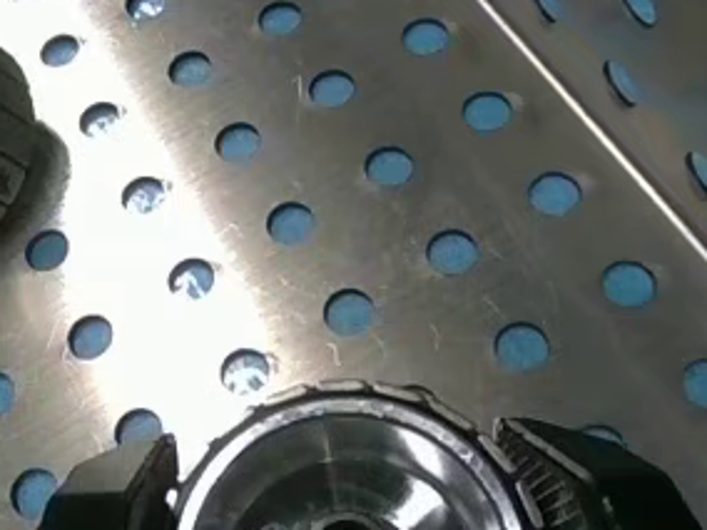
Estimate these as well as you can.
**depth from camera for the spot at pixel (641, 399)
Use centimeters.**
approximately 11.4 centimeters

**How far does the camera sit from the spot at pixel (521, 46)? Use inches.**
approximately 5.4 inches

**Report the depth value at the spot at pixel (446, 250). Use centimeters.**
approximately 12.6 centimeters

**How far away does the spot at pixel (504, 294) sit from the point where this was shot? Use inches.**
approximately 4.8 inches

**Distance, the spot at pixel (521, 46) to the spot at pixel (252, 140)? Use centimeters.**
approximately 3.8 centimeters

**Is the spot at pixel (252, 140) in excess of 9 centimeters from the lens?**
yes

